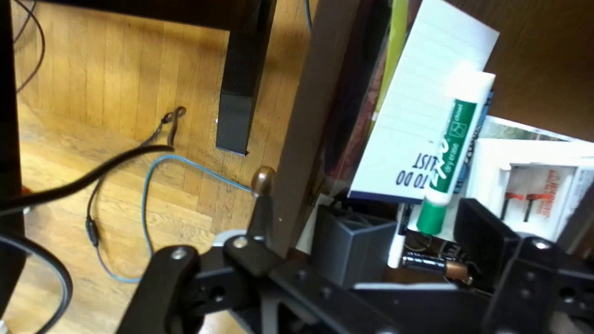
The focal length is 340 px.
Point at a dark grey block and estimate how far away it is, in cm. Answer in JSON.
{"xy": [357, 241], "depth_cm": 24.3}
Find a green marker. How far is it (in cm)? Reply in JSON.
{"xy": [451, 151], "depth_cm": 22.5}
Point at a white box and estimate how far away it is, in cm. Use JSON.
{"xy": [524, 185], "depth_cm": 21.6}
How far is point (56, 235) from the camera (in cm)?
110.7
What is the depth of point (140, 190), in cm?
97.9
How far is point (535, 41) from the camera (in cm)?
21.6
